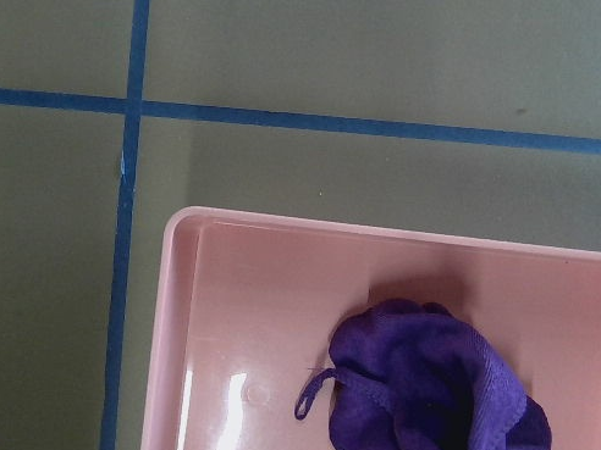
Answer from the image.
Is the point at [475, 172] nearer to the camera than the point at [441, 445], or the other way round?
the point at [441, 445]
